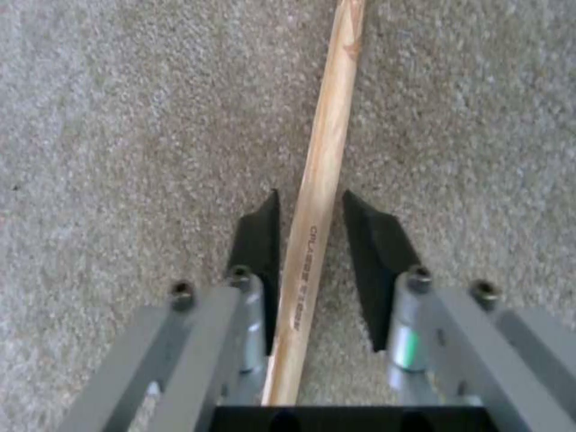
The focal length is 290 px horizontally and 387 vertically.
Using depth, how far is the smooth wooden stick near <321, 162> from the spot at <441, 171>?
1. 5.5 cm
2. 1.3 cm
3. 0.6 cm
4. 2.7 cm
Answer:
1
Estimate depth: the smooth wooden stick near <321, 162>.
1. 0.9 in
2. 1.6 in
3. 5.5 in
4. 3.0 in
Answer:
3
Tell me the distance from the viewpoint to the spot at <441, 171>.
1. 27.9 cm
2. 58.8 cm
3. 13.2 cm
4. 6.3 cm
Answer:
3
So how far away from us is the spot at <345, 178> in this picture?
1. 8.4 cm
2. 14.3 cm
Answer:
2
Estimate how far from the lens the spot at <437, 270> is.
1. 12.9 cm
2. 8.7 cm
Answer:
1
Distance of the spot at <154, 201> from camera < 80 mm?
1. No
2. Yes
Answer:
1
